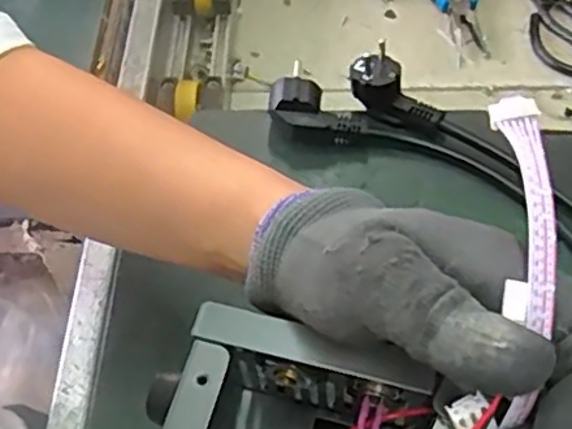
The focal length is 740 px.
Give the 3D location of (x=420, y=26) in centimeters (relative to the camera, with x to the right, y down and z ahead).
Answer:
(13.0, -18.1, 70.6)

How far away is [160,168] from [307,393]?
0.415 feet

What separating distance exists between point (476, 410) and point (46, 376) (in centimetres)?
64.9

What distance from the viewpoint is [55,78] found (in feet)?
1.156

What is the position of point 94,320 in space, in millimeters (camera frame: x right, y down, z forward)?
(-118, 65, 459)

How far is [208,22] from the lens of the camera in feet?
2.217

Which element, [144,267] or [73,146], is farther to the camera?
[144,267]

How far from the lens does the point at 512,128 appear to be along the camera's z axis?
0.262m

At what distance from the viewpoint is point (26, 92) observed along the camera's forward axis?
350 mm

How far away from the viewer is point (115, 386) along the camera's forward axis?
1.426ft

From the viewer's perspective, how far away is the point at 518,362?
0.696 ft

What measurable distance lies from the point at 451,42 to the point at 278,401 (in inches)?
17.65

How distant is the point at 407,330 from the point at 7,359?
0.654 metres

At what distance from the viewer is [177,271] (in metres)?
0.464

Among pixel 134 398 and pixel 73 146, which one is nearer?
pixel 73 146

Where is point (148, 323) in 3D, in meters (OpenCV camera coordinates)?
(-0.084, 0.066, 0.455)

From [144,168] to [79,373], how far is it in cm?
17.5

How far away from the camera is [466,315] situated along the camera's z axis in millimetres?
225

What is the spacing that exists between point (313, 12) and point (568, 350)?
0.550 m

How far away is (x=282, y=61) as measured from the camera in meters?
0.680
